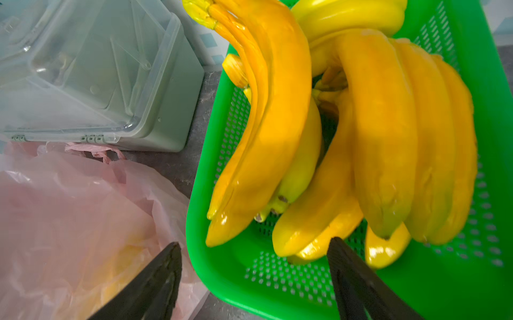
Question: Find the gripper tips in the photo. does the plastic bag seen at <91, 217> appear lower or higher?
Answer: higher

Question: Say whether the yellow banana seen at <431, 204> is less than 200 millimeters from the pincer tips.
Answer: yes

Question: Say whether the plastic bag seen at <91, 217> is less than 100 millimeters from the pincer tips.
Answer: no

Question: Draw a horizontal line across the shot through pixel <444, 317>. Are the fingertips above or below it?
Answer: above

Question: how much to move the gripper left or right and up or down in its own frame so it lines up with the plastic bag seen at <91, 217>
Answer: left 186 millimeters, down 64 millimeters

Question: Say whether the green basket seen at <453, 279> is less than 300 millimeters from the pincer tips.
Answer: yes

